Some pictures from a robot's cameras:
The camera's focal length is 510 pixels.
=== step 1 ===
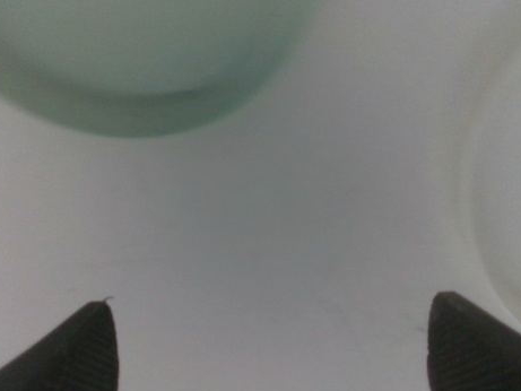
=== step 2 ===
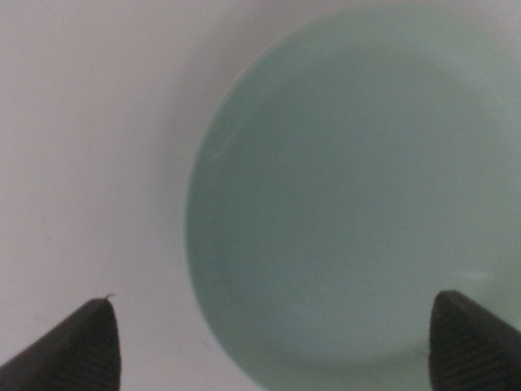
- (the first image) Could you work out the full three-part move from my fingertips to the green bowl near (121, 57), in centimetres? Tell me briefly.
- About 6.8 centimetres left, 4.5 centimetres up and 15.4 centimetres forward.
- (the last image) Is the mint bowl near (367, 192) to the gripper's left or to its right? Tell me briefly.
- Right, I think.
